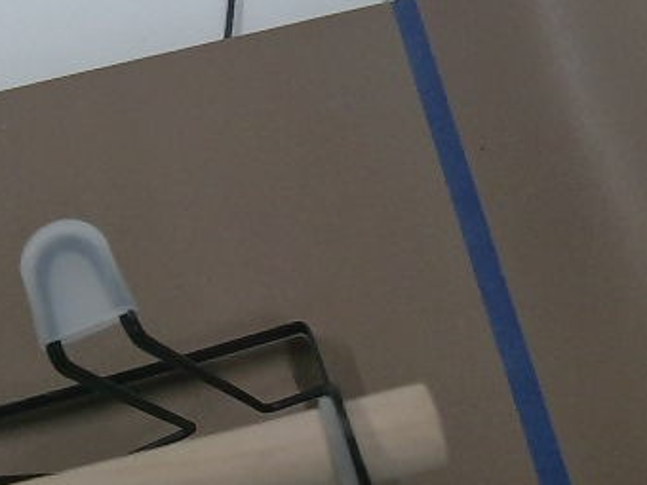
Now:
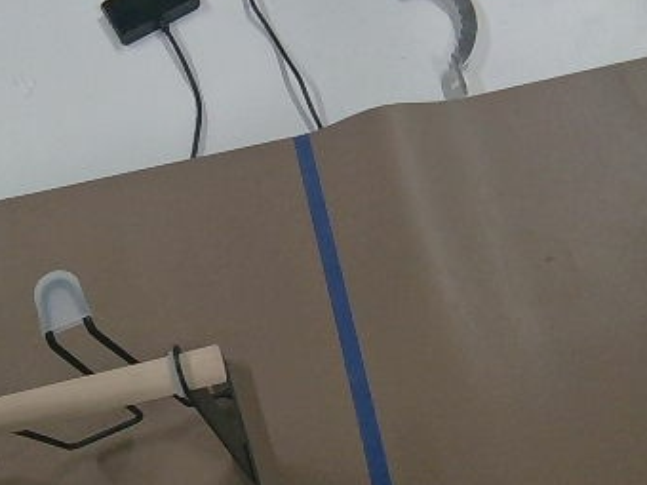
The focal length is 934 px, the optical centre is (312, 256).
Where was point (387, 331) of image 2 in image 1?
[554, 291]
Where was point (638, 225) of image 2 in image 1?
out of view
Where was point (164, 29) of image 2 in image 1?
out of view
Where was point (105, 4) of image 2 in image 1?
out of view
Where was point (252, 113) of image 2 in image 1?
out of view
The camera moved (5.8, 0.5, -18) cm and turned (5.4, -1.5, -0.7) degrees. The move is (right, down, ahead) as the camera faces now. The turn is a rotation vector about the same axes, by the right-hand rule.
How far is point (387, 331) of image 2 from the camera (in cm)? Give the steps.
In image 1: (554, 291)
Lens distortion: small
Without the rotation = (554, 291) rotated by (-5.4, 1.5, 0.7) degrees = (581, 383)
Disparity in x = 581 − 387 = 194 px
Pixels from centre = 581 − 312 = 269 px
Depth = (focal length × move right − pixels from centre × move ahead) / disparity = (934 × 5.8 − 269 × (-18)) / 194 = (5417.2 − (-4842)) / 194 = 10259.2 / 194 = 52.9 cm
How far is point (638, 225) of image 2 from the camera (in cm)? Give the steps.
In image 1: out of view, so can't triangulate
Depth by eye ≈ 52.9 cm
